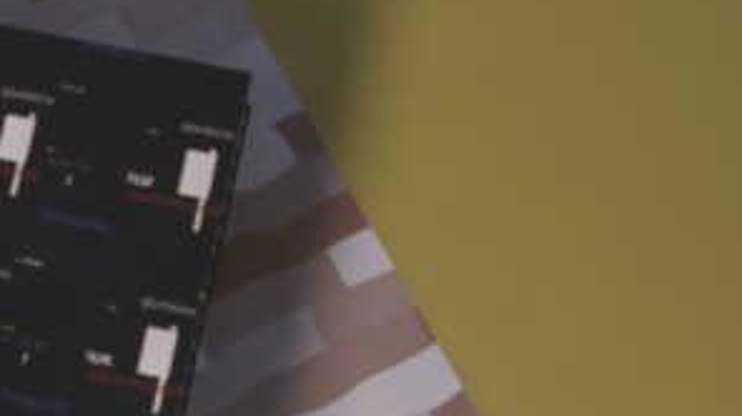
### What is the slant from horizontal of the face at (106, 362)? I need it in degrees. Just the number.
0

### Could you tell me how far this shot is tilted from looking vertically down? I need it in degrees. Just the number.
18

